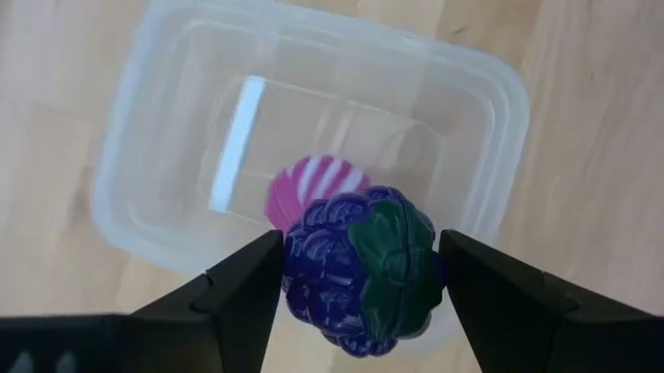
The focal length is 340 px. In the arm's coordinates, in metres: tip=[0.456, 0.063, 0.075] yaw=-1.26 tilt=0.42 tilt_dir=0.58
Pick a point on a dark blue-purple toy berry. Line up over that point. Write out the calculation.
Dark blue-purple toy berry: at (358, 269)
Going straight down, the gripper lands at: (365, 247)
Gap right in the image ≈ -0.001 m
Gap up in the image ≈ -0.004 m
Image right, in the arm's axes = (cos(yaw), sin(yaw)) = (cos(-1.26), sin(-1.26)) = (0.306, -0.952)
Image up, in the arm's axes = (-sin(yaw), cos(yaw)) = (0.952, 0.306)
Move = gap right × image right + gap up × image up = -0.001 × (0.306, -0.952) + (-0.004) × (0.952, 0.306) = (-0.004, 0.000) m
Goal = tip + move = (0.456, 0.063) + (-0.004, 0.000) = (0.452, 0.063) m
Distance to move = √((-0.004)² + 0.000²) = 0.004 m
Lined up already (within 0.02 m)? 0.004 < 0.02, so yes
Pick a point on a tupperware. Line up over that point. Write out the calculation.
Tupperware: at (156, 114)
Going straight down, the gripper lands at: (365, 247)
Gap right in the image ≈ -0.129 m
Gap up in the image ≈ 0.071 m
Image right, in the arm's axes = (cos(yaw), sin(yaw)) = (cos(-1.26), sin(-1.26)) = (0.306, -0.952)
Image up, in the arm's axes = (-sin(yaw), cos(yaw)) = (0.952, 0.306)
Move = gap right × image right + gap up × image up = -0.129 × (0.306, -0.952) + 0.071 × (0.952, 0.306) = (0.028, 0.145) m
Goal = tip + move = (0.456, 0.063) + (0.028, 0.145) = (0.484, 0.208) m
Distance to move = √(0.028² + 0.145²) = 0.148 m
Lined up already (within 0.02 m)? 0.148 ≥ 0.02, so no
